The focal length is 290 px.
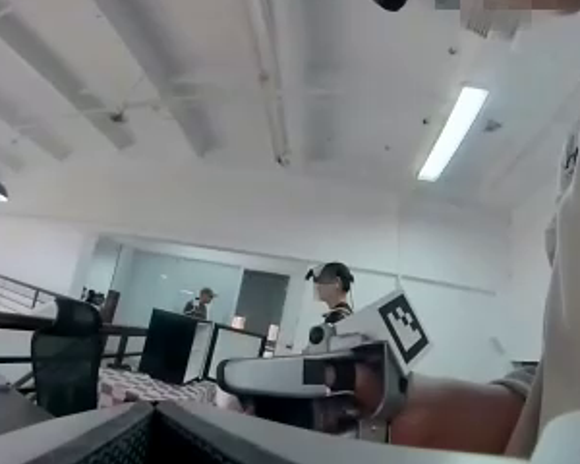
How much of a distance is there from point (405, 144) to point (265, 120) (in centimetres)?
161.8

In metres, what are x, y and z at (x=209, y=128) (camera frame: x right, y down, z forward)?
(-1.001, -1.428, 3.817)

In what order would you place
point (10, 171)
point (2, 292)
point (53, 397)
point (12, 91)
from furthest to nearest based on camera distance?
point (10, 171) → point (2, 292) → point (12, 91) → point (53, 397)

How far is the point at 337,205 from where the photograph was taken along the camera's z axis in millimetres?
3911

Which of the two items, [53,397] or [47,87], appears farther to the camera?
[47,87]

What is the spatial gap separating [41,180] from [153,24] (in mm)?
4226

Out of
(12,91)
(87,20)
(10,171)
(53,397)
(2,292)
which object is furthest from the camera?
(10,171)

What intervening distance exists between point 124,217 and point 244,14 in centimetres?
325.1

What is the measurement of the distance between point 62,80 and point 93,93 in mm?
463

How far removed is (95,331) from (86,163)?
14.821 ft

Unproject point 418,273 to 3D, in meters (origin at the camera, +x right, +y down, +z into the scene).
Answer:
(1.499, 0.448, 3.573)

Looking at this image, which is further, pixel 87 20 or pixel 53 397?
pixel 87 20

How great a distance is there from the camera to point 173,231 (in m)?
3.886

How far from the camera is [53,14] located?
6.403 feet

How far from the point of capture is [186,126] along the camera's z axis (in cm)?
355.0

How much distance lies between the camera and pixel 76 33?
223.9 centimetres

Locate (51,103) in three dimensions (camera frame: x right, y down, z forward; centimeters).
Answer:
(-325.5, -206.7, 312.5)

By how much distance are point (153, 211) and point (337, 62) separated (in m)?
3.050

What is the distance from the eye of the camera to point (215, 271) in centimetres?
529.3

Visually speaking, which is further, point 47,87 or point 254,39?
point 47,87

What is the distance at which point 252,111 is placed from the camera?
3421mm

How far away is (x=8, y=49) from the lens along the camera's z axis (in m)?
1.982

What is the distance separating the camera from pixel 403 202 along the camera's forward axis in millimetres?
3901
